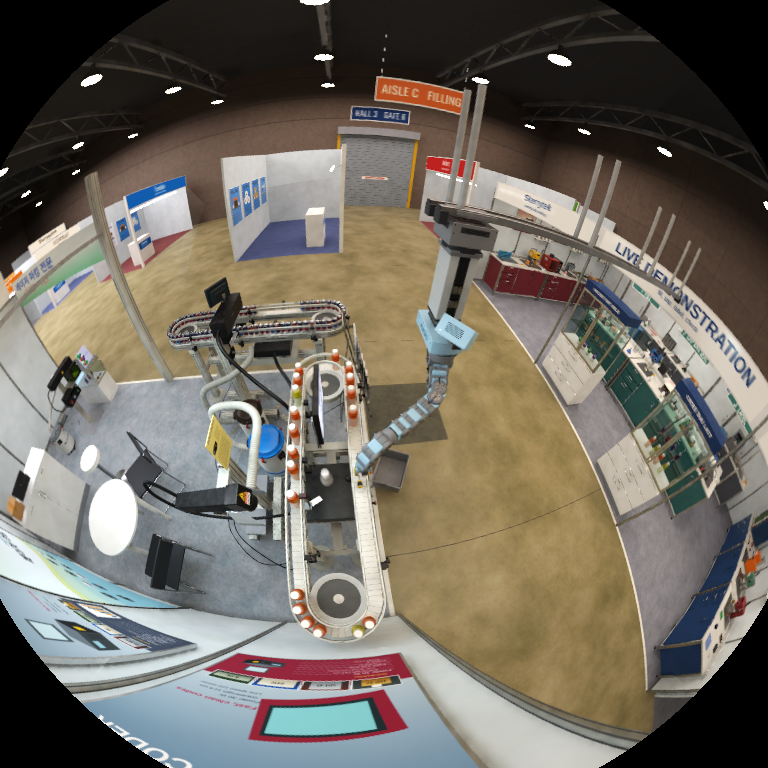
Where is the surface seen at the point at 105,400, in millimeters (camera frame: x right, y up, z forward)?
(-4665, -276, 2670)

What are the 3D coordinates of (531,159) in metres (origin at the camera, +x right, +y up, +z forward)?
(8.426, 12.825, 9.582)

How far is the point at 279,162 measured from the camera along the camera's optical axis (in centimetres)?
708.1

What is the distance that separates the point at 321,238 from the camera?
6.637 metres

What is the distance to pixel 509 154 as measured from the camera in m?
9.500

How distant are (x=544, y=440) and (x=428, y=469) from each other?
5.682 ft

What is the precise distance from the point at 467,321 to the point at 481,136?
505.02 inches

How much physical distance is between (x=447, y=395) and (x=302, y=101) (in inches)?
559.91

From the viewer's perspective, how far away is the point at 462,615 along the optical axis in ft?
5.610

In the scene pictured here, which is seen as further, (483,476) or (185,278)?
(185,278)

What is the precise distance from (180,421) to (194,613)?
7.823ft

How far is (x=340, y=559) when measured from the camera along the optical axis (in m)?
2.045

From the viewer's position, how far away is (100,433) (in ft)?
7.686

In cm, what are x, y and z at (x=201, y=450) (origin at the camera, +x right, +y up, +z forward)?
(-217.0, -79.1, 256.9)

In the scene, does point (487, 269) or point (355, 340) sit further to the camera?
point (487, 269)

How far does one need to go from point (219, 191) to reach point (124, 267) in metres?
6.104

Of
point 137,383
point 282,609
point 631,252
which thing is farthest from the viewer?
point 137,383

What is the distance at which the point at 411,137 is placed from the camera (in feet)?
28.447

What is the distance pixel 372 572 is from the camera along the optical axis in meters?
1.223

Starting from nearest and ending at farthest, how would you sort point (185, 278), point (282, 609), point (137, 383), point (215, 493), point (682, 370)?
point (215, 493) → point (282, 609) → point (137, 383) → point (682, 370) → point (185, 278)

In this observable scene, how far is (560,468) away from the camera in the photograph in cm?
280.4

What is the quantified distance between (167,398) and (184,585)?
257.6 cm

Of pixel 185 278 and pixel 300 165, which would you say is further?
pixel 300 165
